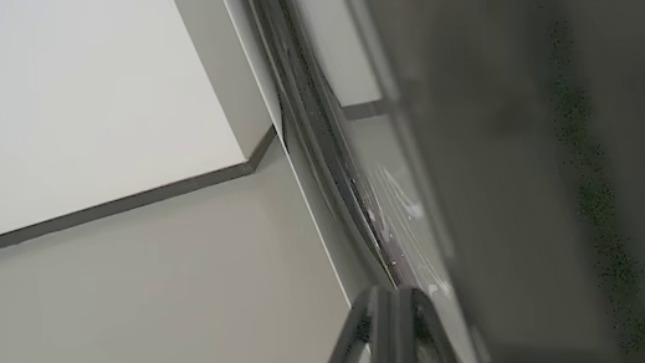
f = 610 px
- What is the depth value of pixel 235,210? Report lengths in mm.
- 1399 mm
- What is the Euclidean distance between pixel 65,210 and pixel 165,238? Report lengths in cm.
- 38.9 cm
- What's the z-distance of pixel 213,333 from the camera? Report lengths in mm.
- 986 mm
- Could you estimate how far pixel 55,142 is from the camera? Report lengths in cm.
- 156.0 cm
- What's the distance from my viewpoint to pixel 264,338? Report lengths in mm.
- 923 mm
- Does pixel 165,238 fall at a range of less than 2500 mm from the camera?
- yes
